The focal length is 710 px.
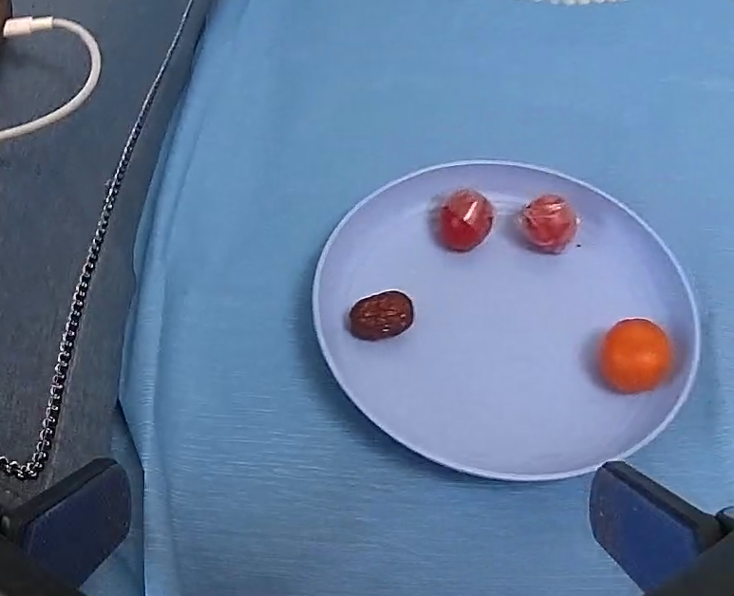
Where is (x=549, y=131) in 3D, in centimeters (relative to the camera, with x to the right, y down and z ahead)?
(12.6, -11.5, 46.8)

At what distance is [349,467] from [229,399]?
2.69 inches

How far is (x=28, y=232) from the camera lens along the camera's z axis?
28.4cm

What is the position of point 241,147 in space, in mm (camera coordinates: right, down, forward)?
(-81, -97, 446)

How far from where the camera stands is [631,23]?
0.552 metres

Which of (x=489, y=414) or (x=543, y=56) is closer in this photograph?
(x=489, y=414)

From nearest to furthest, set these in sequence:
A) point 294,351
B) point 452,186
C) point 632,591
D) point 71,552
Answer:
point 71,552 < point 632,591 < point 294,351 < point 452,186

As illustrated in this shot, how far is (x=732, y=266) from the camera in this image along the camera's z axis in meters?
0.392

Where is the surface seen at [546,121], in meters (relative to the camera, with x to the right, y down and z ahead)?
(0.126, -0.124, 0.473)

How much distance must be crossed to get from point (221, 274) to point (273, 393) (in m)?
0.080

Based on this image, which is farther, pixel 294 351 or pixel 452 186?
pixel 452 186

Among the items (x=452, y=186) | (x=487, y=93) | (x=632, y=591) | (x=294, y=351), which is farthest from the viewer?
(x=487, y=93)

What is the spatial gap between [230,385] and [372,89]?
25.5 cm

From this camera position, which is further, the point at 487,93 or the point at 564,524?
the point at 487,93

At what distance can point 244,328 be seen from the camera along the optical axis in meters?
0.363

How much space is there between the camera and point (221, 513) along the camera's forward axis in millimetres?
303

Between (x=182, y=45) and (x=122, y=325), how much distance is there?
0.251 m

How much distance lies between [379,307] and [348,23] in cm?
30.0

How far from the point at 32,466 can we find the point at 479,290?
24.2cm

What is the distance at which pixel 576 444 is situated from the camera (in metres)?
0.323

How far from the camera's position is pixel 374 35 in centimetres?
53.5

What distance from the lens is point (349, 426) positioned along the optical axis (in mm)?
331

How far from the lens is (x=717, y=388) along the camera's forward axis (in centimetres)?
34.0
